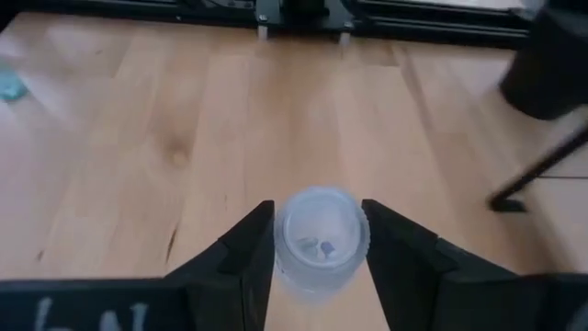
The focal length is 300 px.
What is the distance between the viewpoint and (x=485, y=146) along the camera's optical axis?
0.32m

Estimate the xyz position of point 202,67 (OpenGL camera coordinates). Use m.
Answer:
(-0.105, 0.110, -0.341)

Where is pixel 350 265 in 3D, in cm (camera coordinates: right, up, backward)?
(1.7, -3.1, -9.1)

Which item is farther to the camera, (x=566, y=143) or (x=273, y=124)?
(x=273, y=124)

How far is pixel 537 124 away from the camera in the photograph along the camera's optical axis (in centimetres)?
34.6

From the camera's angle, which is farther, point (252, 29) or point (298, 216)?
point (252, 29)

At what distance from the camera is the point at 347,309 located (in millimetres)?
213

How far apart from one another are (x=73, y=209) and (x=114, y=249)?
5.1cm

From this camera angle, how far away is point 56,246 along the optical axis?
21.6 centimetres

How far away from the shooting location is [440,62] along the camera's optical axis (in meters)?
0.40

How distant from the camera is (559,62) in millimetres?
298

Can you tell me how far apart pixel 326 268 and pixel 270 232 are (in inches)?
0.81

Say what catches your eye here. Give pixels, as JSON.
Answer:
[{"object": "small clear medicine bottle", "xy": [321, 241]}]

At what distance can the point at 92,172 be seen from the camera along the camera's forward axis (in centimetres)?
25.3

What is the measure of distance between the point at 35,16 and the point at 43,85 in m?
0.13

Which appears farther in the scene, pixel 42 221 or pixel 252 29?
pixel 252 29

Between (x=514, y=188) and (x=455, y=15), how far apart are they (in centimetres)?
31.6

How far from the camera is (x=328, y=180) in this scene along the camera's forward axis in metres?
0.27
